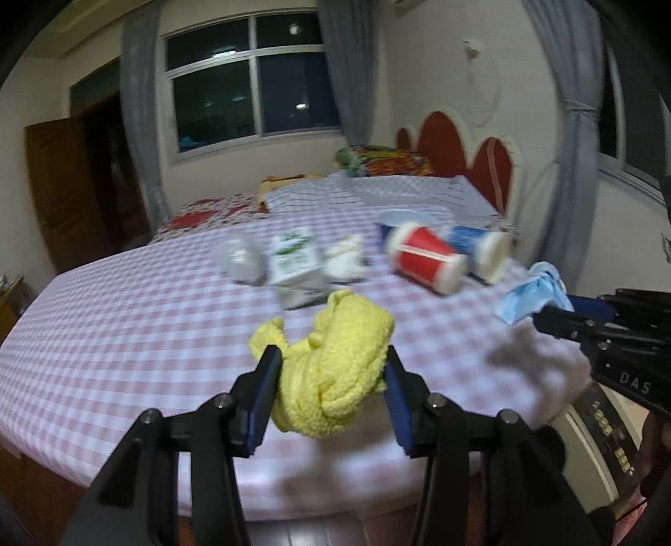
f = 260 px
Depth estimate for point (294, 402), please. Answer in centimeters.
9.3 centimeters
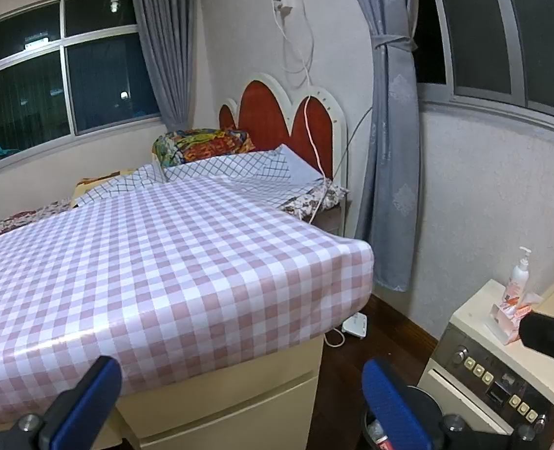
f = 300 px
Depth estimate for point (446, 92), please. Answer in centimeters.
84.1 centimeters
